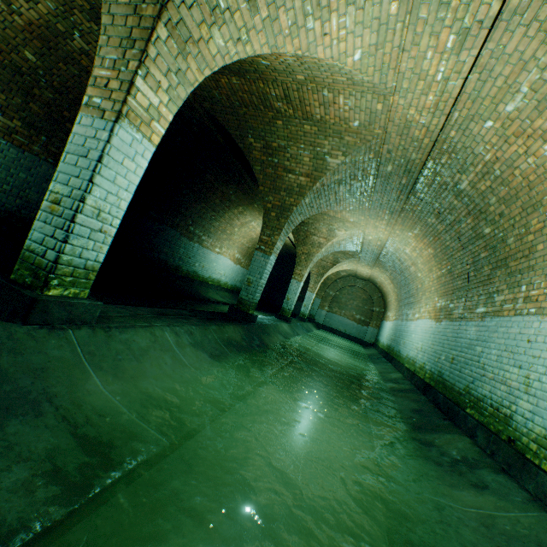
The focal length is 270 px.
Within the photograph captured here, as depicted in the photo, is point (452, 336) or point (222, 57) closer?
point (222, 57)

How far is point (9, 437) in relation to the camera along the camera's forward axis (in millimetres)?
1467

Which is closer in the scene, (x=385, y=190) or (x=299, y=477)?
(x=299, y=477)

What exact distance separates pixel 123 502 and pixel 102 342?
1.43 m

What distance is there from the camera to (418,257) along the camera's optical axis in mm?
9273

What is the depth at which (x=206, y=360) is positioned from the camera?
3.81 m

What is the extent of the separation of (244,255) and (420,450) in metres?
14.9

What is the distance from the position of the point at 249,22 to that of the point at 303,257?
937 centimetres

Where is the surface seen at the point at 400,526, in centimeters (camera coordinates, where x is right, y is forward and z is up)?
(94, 202, -187)

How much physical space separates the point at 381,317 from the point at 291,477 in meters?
19.2

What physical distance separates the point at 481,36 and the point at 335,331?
1933 centimetres

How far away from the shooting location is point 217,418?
2.78 meters

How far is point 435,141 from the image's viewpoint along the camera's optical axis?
186 inches

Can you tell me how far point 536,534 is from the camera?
2.14 meters

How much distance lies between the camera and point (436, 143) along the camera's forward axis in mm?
4754

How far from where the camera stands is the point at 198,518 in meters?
1.62

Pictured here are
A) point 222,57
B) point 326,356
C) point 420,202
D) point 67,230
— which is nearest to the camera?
point 67,230

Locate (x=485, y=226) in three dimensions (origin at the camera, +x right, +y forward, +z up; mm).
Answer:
(3970, 5133, 874)

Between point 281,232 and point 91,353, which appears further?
point 281,232

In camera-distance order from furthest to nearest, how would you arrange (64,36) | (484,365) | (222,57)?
(64,36) > (484,365) > (222,57)

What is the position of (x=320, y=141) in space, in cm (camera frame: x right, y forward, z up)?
(99, 573, 276)

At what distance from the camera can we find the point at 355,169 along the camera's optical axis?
6242 mm

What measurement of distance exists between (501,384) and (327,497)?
323cm
